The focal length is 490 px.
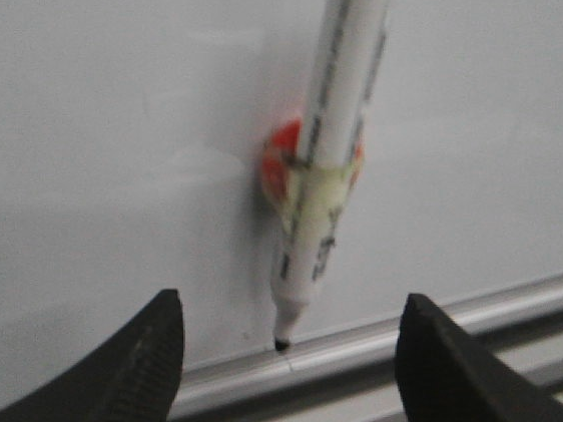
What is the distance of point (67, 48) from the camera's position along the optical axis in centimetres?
11.1

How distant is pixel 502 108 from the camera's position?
158 millimetres

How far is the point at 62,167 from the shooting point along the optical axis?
0.405 feet

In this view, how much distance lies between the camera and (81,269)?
139 mm

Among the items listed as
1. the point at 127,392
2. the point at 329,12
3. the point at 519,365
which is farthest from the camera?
the point at 519,365

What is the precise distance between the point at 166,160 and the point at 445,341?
81mm

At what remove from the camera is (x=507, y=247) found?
0.193m

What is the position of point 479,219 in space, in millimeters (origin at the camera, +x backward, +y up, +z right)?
(-180, -3, 72)

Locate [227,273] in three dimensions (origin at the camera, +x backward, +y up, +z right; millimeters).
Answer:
(-156, -19, -17)

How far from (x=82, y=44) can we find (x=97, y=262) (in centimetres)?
5.9

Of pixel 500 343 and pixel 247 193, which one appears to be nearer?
pixel 247 193

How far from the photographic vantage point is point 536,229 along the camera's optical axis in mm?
194

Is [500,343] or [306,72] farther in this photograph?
[500,343]

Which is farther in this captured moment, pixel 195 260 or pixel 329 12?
pixel 195 260

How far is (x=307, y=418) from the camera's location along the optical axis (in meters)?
0.216

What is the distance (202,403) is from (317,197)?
9.4 centimetres

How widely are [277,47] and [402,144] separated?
5.2 cm

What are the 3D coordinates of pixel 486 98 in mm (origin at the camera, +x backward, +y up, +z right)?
(-154, 36, 65)

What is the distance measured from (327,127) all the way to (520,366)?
7.47 inches

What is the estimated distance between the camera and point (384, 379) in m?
0.216

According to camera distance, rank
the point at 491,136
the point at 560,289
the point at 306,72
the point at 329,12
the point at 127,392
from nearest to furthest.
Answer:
the point at 127,392 → the point at 329,12 → the point at 306,72 → the point at 491,136 → the point at 560,289

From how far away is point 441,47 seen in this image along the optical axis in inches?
5.52

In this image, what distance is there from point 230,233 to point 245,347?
0.157 ft
